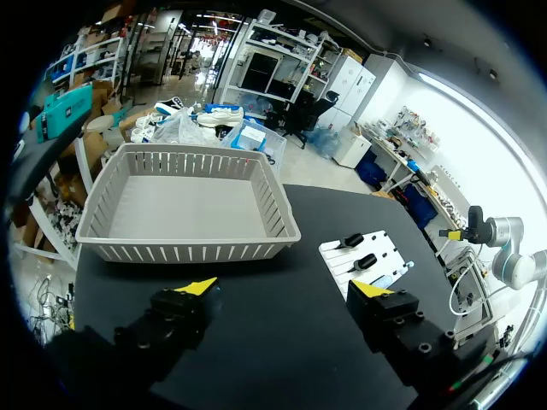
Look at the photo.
nearest pick (the slatted grey basket located at column 185, row 205, the point at column 305, row 125): slatted grey basket located at column 185, row 205
viewer distance to the point at column 325, row 164 (feet): 8.9
the point at column 423, row 192 z distance from camera (feet): 7.4
the point at column 300, row 304 depth (feet): 0.9
